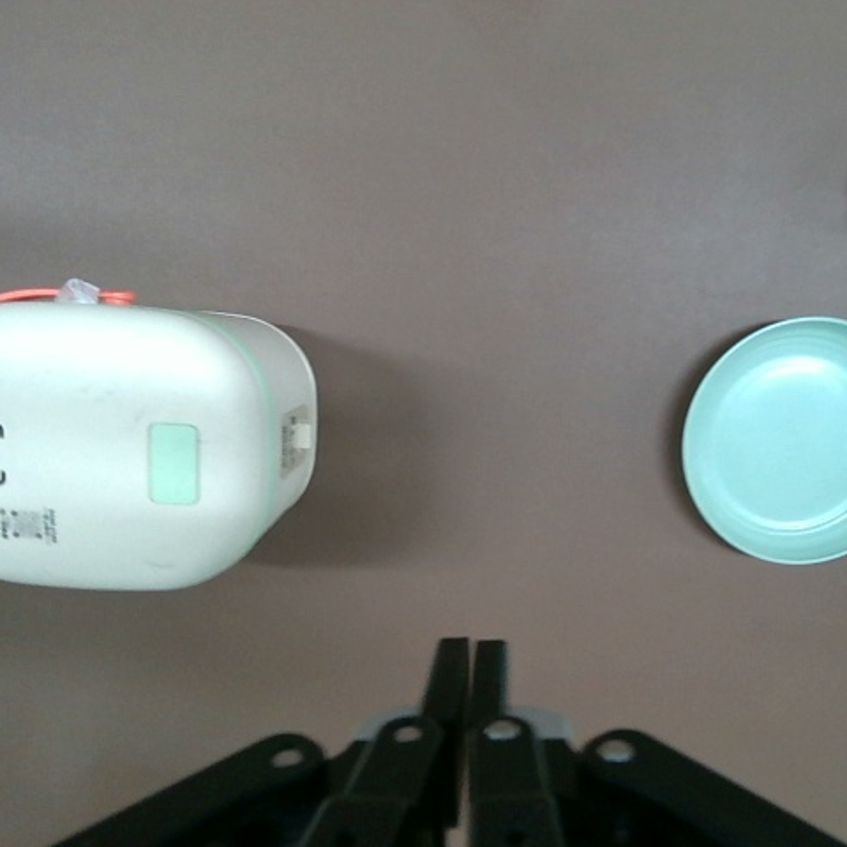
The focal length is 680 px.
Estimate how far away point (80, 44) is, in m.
0.500
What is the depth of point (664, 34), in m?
0.510
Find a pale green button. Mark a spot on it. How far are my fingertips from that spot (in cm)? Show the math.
Where the fingertips would meet: pixel (478, 658), depth ≈ 15.5 cm
Pale green button: pixel (173, 442), depth ≈ 36.2 cm
Ahead = object depth − fingertip depth = 36.2 − 15.5 = 20.7 cm
Right of the fingertips ≈ -17.6 cm
Down from the fingertips ≈ -4.4 cm
Total distance = √(ahead² + right² + down²) = √(20.7² + (-17.6)² + (-4.4)²) = 27.5 cm
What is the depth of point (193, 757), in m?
0.588
